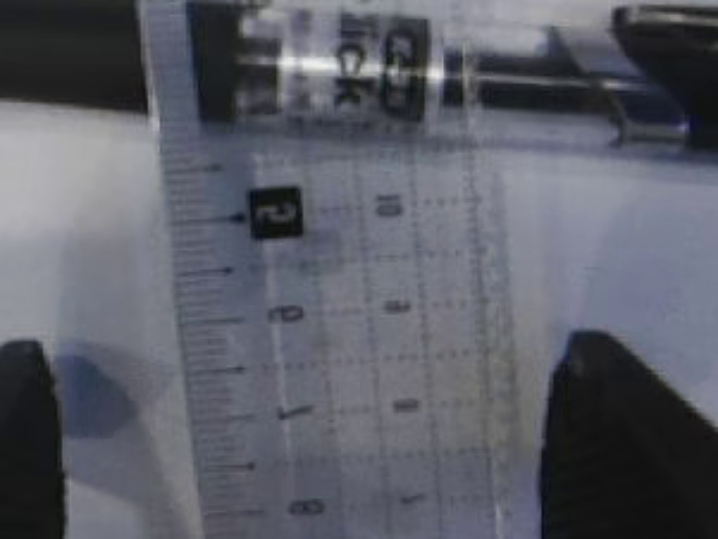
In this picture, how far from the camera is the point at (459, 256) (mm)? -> around 120 millimeters
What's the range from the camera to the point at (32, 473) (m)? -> around 0.108 meters
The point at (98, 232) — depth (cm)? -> around 12.3 centimeters
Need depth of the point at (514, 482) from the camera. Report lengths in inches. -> around 5.2 inches
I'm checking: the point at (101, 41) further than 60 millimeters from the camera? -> yes
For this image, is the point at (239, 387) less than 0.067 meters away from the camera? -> no
